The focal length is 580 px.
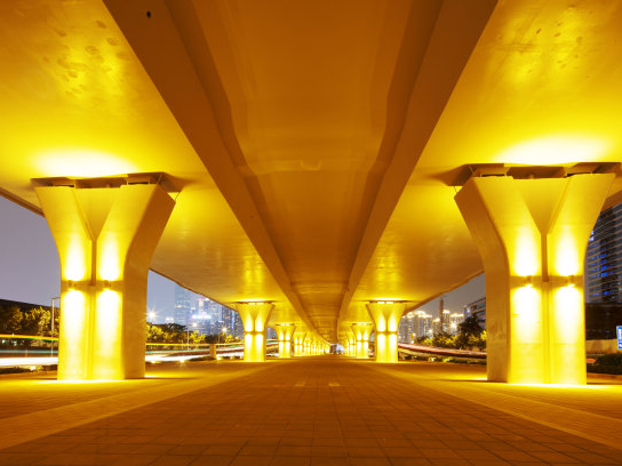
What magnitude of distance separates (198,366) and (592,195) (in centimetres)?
2464

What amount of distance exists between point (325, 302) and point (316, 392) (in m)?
44.3

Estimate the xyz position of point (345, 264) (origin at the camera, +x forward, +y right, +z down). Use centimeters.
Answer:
(3630, 219, 197)

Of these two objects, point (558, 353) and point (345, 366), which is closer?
point (558, 353)

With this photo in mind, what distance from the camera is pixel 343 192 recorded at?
20.5 metres

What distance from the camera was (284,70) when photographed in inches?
465

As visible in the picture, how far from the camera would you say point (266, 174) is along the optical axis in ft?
60.0

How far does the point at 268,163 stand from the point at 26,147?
650cm

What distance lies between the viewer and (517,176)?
17845 millimetres

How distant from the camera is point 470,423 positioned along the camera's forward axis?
28.3 feet

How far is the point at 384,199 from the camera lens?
1985cm

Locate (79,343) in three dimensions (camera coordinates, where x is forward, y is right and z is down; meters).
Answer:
(17.77, -7.15, 3.41)

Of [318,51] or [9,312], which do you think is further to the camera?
[9,312]

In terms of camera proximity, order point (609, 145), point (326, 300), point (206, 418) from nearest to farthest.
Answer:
point (206, 418)
point (609, 145)
point (326, 300)

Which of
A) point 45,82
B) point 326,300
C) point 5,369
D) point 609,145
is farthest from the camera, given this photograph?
point 326,300

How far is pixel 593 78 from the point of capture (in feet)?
36.8

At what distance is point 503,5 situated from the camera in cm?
835

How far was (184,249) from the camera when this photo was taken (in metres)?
29.9

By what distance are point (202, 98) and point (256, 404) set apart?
6554 mm

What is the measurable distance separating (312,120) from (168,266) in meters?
24.3

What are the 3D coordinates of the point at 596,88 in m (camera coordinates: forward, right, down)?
(11.75, 5.77, -2.93)

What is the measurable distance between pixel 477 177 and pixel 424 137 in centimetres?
356

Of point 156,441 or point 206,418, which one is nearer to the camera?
point 156,441
